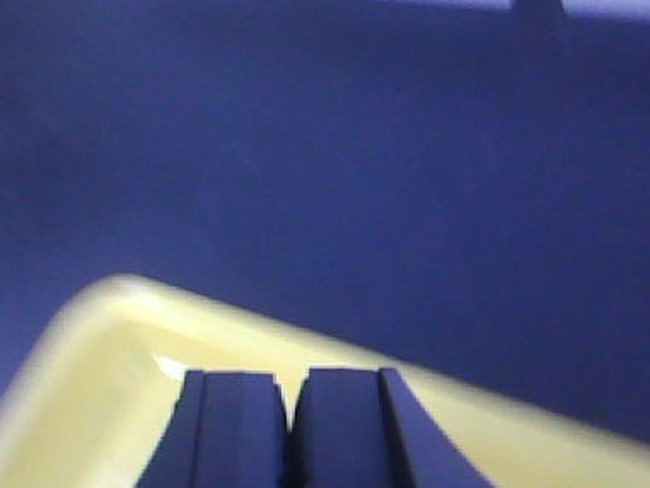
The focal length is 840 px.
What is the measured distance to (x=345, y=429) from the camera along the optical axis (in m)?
0.100

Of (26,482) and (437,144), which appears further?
(437,144)

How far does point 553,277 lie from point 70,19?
42.5cm

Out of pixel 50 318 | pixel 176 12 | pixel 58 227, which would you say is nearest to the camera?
pixel 50 318

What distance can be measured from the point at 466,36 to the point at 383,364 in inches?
7.57

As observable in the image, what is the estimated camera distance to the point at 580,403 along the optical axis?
12.63 inches

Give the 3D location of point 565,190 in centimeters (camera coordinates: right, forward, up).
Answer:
(10.5, 37.6, 2.4)

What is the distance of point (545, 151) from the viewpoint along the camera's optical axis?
39.1cm

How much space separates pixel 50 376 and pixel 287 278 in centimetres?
11.8

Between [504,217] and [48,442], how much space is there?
229mm

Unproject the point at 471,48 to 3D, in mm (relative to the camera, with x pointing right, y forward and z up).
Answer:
(77, 443, 103)

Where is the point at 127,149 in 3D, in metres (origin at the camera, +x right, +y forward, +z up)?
(-0.121, 0.507, 0.058)

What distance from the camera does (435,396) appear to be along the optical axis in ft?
1.015

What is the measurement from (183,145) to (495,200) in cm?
19.5

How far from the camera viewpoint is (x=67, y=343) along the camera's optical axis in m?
0.391

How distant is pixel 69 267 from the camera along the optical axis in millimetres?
468

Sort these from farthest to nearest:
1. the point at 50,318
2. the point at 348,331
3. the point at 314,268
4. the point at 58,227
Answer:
the point at 58,227, the point at 50,318, the point at 314,268, the point at 348,331

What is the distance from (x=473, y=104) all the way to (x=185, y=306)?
174mm

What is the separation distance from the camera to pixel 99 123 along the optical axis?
0.531 meters

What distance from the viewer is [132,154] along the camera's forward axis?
0.502 meters

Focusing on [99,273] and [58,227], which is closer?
[99,273]

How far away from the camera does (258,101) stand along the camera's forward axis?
0.486 metres

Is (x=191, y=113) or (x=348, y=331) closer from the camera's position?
(x=348, y=331)
